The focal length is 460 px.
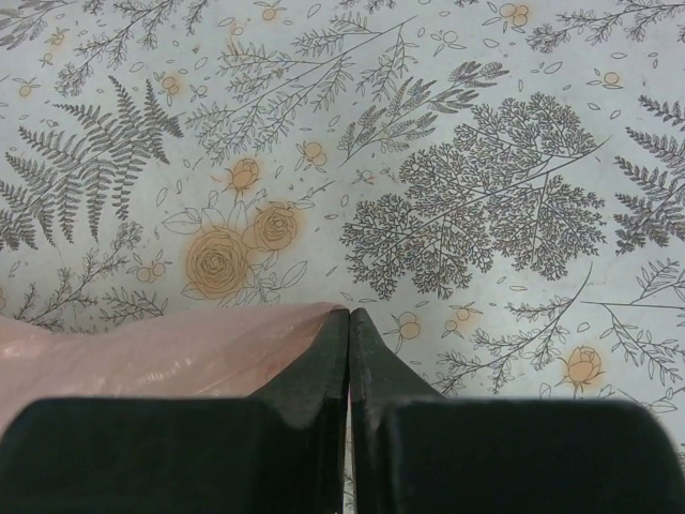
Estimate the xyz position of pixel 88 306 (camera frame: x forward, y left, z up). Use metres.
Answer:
(0.291, 0.159, -0.031)

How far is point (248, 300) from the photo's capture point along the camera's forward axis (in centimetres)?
27.4

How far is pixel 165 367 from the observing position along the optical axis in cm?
26.7

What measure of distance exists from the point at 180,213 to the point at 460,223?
170 mm

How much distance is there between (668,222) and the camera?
0.242 meters

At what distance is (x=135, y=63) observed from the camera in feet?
1.015

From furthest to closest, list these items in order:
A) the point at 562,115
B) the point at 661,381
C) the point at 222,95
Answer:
the point at 222,95 → the point at 562,115 → the point at 661,381

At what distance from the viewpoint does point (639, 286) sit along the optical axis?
240mm

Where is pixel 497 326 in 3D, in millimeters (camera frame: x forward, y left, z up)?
(250, -84, -38)

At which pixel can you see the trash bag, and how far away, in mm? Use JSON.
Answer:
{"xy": [97, 359], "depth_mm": 274}

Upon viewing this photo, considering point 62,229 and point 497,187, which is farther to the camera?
point 62,229

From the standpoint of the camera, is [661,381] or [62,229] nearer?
[661,381]

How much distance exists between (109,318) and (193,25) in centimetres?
19.7

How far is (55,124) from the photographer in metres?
0.313

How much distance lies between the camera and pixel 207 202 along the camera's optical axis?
0.287 metres

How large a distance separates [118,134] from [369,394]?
0.952ft

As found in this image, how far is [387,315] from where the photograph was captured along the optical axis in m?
0.260

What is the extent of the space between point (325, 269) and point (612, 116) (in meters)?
0.183
